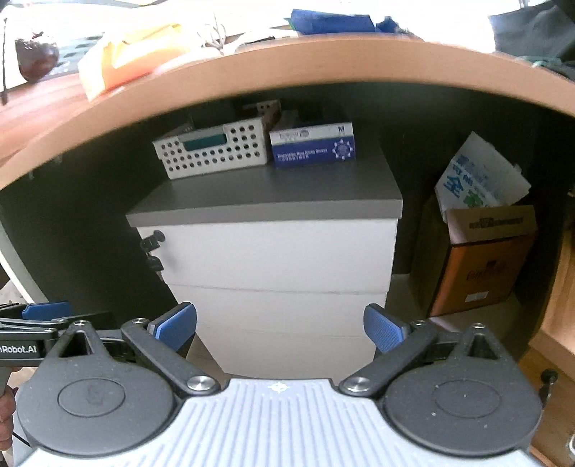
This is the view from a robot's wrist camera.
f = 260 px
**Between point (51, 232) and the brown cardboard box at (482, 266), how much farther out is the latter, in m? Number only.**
0.284

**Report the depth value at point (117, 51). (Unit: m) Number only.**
0.215

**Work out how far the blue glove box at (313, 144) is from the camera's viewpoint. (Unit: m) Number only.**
0.384

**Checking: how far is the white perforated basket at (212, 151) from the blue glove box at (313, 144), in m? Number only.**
0.171

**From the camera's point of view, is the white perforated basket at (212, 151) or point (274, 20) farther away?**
point (274, 20)

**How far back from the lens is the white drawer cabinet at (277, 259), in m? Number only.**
0.384

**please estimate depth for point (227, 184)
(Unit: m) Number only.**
0.400

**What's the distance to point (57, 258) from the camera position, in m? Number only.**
0.370

